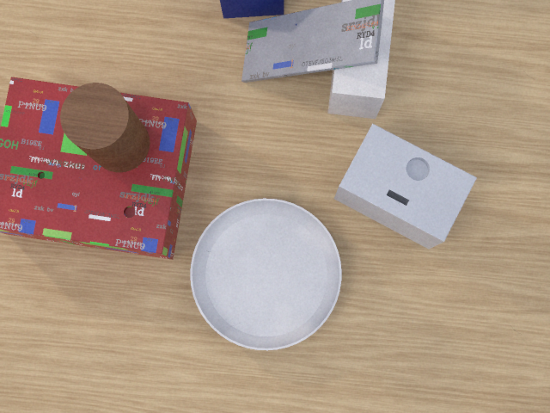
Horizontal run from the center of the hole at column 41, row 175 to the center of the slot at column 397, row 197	0.227m
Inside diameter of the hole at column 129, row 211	0.007m
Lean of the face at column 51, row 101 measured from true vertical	90°
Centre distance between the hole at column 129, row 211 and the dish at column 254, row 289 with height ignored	0.093m
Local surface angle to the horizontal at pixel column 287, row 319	0°
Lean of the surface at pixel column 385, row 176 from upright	90°
